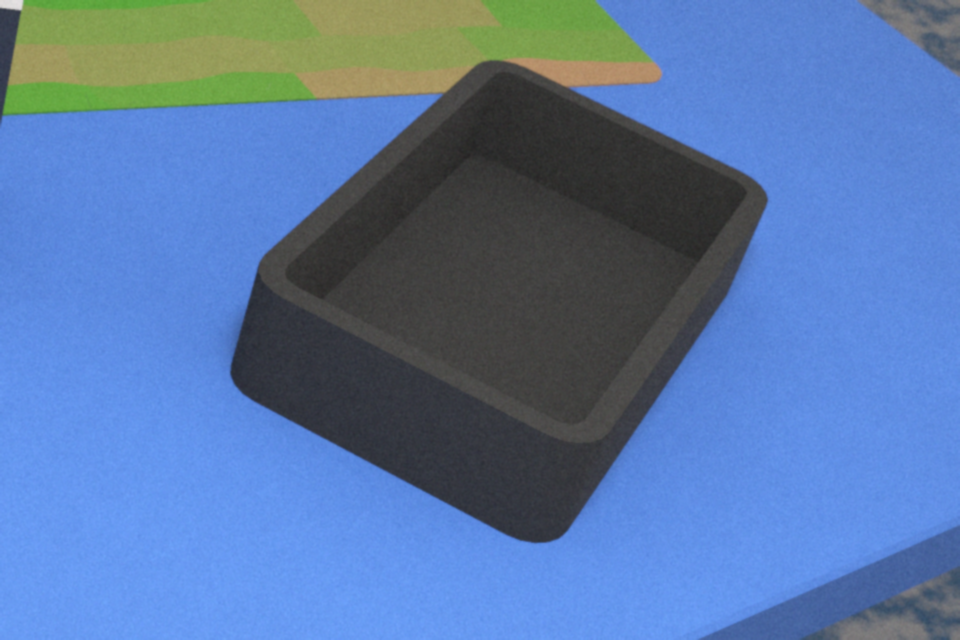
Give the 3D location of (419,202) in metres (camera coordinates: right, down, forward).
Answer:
(-0.020, -0.040, 0.710)

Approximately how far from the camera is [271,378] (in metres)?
0.60

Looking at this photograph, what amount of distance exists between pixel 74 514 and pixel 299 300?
0.09 m

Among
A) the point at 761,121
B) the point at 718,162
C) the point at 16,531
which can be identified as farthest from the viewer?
the point at 761,121

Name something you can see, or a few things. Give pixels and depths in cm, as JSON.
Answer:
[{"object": "tray", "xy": [502, 289], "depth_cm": 68.6}]

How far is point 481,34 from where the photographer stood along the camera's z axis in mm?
825

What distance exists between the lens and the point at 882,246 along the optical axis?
2.574 ft

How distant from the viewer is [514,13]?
2.778 feet

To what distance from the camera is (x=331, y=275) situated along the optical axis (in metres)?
0.65

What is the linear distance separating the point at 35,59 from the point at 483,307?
0.595ft

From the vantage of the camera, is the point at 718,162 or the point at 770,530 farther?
the point at 718,162

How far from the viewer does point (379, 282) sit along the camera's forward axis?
0.67 metres

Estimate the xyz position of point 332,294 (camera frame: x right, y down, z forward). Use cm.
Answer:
(-4.6, -0.8, 65.7)

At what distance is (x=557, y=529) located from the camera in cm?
59.6

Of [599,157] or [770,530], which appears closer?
[770,530]

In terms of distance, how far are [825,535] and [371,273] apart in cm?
16.5

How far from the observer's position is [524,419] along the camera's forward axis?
1.888ft

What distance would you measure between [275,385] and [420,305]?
7.7 cm
